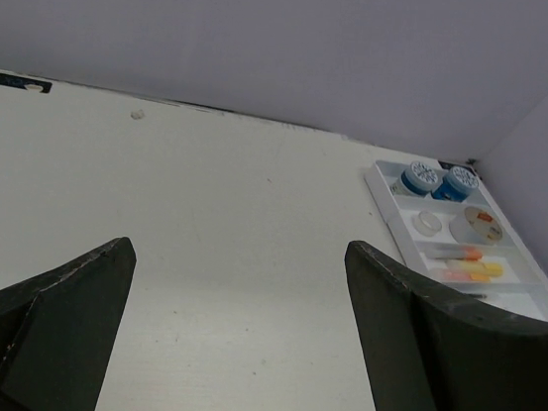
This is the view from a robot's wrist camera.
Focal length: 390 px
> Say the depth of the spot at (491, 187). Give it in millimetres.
Approximately 1030 mm
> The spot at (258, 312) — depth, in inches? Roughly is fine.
Approximately 21 in
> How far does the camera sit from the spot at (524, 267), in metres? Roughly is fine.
Approximately 0.76 m
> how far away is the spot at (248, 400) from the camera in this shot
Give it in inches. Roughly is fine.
Approximately 18 in
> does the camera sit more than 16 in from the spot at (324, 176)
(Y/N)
Y
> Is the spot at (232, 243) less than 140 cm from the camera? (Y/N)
Y
